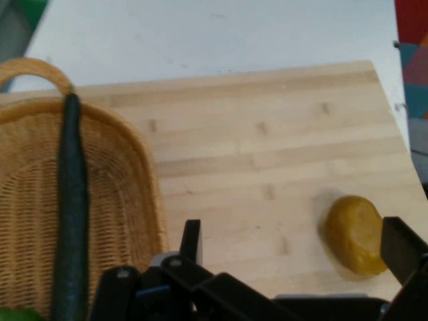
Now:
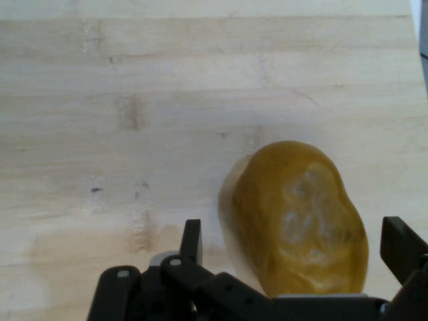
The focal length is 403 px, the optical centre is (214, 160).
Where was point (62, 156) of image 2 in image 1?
[241, 213]
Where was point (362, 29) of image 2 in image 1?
[376, 145]
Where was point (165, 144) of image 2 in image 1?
[287, 205]
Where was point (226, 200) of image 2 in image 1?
[320, 230]
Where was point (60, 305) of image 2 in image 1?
[250, 280]
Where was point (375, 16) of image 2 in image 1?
[382, 138]
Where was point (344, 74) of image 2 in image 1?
[370, 167]
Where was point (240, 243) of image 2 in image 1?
[331, 250]
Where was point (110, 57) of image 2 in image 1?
[256, 168]
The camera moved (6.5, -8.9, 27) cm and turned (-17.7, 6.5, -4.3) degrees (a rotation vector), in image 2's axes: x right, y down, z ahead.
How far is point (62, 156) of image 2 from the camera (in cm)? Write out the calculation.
In image 1: (241, 213)
Lens distortion: small
With the camera's turn undone = (241, 213) rotated by (17.7, -6.5, 4.3) degrees = (196, 88)
Parallax in x = 196 - 62 = 134 px
Pixels from centre = 196 - 214 = -18 px
Depth = (focal length * move right - pixels from centre * move ahead) / parallax = (403 * 6.5 - (-18) * 27) / 134 = (2619.5 - (-486)) / 134 = 3105.5 / 134 = 23.2 cm
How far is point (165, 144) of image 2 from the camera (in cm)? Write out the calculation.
In image 1: (287, 205)
Lens distortion: small
With the camera's turn undone = (287, 205) rotated by (17.7, -6.5, 4.3) degrees = (242, 83)
Parallax in x = 242 - 165 = 77 px
Pixels from centre = 242 - 214 = 28 px
Depth = (focal length * move right - pixels from centre * move ahead) / parallax = (403 * 6.5 - 28 * 27) / 77 = (2619.5 - 756) / 77 = 1863.5 / 77 = 24.2 cm
